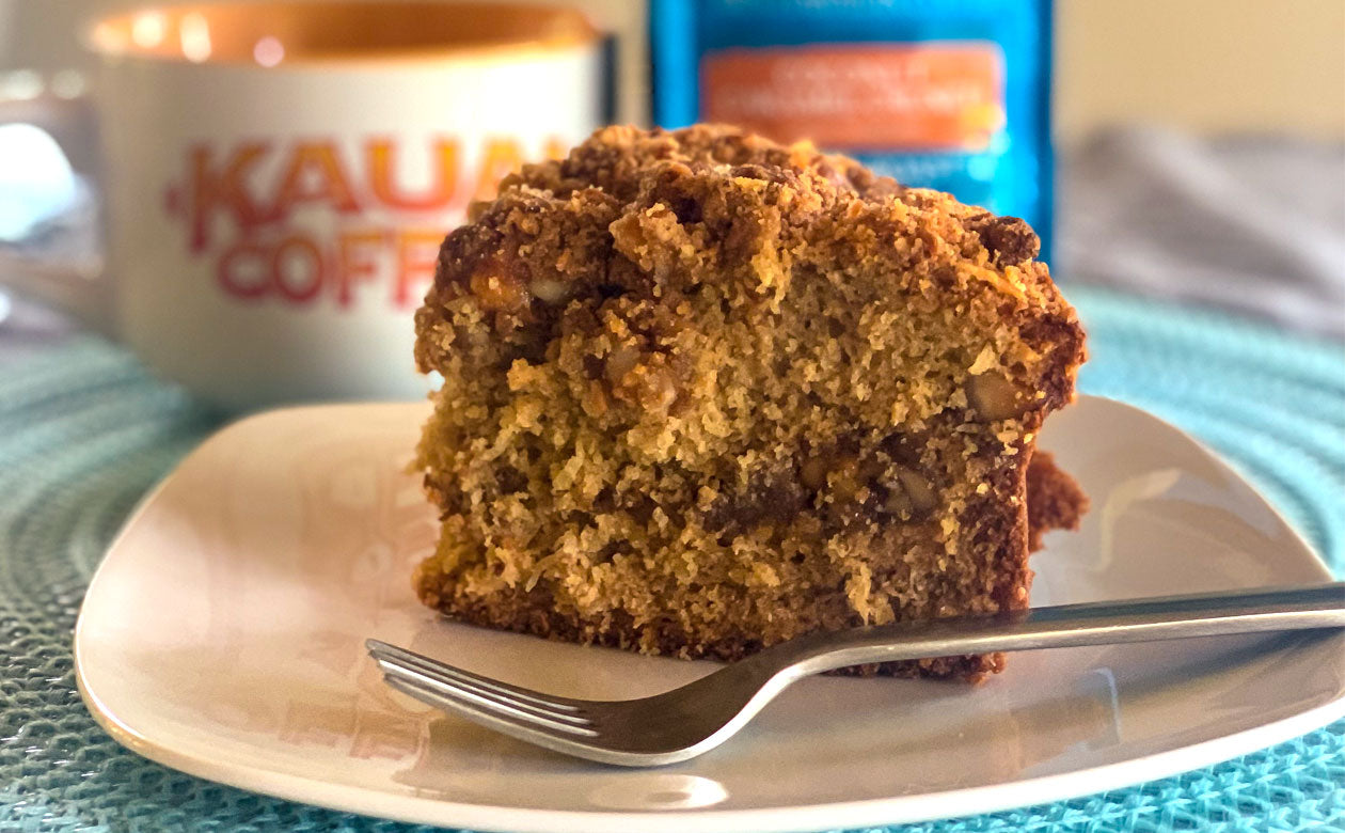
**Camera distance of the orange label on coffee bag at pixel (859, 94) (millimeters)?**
The depth is 432 millimeters.

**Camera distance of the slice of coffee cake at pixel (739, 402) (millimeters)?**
The depth is 266 millimeters.

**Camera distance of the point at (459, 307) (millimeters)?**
The depth is 269 millimeters.

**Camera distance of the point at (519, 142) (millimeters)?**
The depth is 369 millimeters.

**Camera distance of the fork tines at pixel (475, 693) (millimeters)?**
The depth is 240 millimeters.

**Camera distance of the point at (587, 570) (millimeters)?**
The depth is 276 millimeters.

